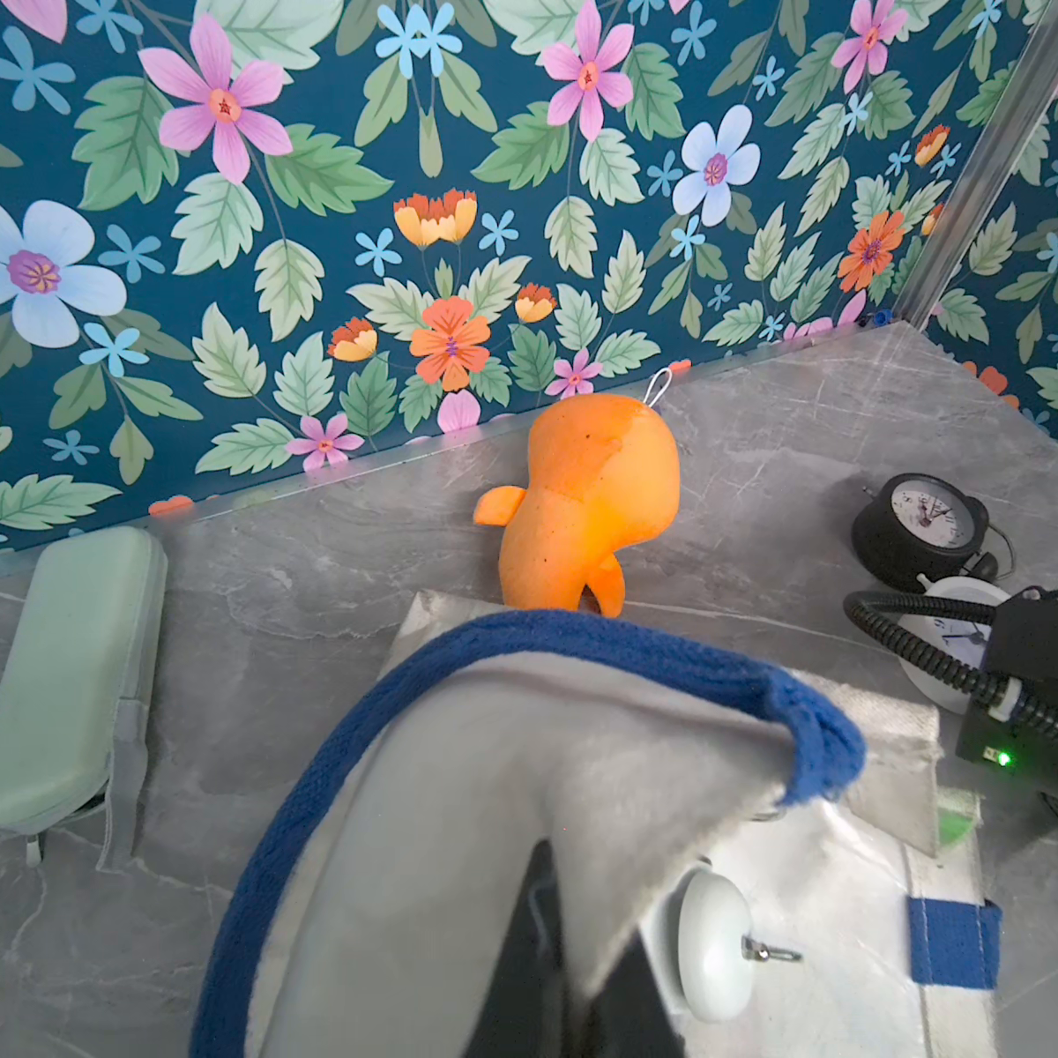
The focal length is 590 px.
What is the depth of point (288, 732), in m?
0.378
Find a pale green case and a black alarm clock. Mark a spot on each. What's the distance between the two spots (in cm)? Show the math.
Pale green case: at (62, 751), depth ≈ 32.4 cm
Black alarm clock: at (920, 531), depth ≈ 46.0 cm
Difference across the image ≈ 56.1 cm
Depth difference = 46.0 - 32.4 = 13.6 cm
Straight-line distance = √(difference across the image² + depth difference²) = √(56.1² + 13.6²) = 57.7 cm
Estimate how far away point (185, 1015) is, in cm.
29.1
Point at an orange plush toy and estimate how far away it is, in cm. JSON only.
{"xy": [603, 494], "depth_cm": 40.7}
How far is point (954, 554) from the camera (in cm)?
43.9
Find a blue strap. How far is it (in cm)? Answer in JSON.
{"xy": [956, 931], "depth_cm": 31.7}
